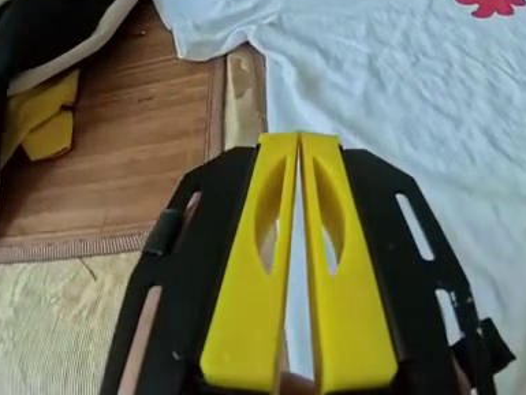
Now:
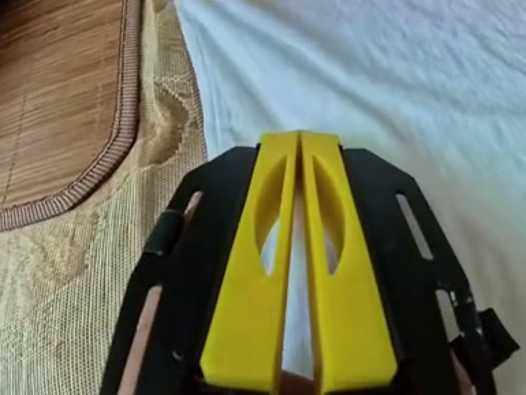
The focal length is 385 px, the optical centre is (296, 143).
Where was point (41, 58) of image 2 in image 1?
[137, 121]
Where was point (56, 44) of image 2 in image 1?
[151, 112]
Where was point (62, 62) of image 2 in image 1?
[156, 128]
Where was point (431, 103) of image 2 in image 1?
[446, 188]
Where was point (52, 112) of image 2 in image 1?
[147, 167]
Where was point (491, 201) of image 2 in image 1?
[484, 261]
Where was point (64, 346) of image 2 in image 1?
hidden
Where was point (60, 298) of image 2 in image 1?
hidden
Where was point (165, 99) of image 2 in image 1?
hidden
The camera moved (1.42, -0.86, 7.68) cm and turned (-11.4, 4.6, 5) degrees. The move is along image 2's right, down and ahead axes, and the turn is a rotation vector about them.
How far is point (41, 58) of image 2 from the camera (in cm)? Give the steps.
Same point in image 1: (137, 121)
Lens distortion: too large to triangulate
Depth: about 27.6 cm
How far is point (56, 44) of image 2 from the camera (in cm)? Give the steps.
Same point in image 1: (151, 112)
Lens distortion: too large to triangulate
Depth: about 28.1 cm
